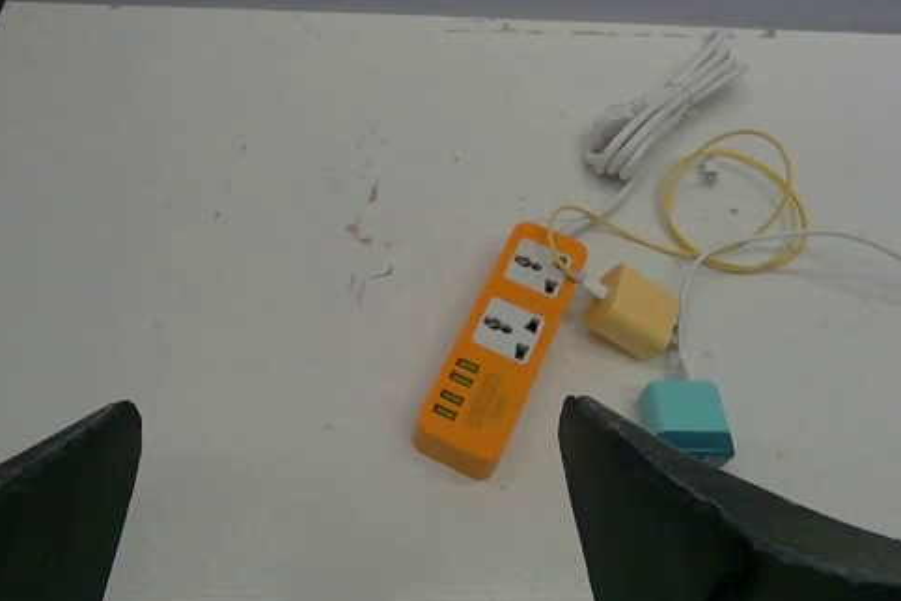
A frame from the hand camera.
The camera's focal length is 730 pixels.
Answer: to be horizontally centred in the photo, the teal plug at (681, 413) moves left.
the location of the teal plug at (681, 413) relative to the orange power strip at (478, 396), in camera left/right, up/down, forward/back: 11.1 centimeters to the right, 1.0 centimeters down and 0.3 centimeters forward
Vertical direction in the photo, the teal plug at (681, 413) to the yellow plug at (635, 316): up.
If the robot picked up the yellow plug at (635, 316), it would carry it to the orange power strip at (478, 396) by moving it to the left in the frame.
